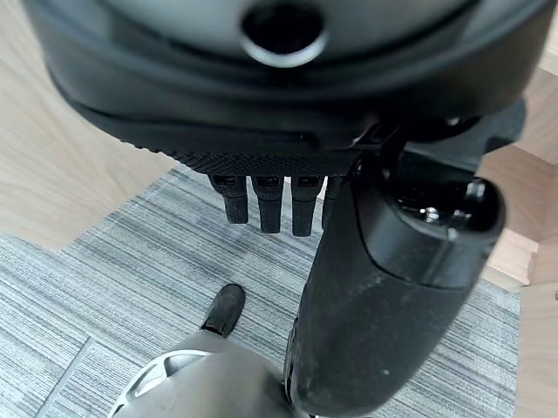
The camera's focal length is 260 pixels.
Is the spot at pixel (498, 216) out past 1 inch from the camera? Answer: yes
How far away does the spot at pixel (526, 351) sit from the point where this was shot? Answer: about 52.5 centimetres
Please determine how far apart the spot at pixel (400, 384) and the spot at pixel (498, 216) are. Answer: about 5.3 centimetres
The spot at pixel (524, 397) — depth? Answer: about 50.0 centimetres
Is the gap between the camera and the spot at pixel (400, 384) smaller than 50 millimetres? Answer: no
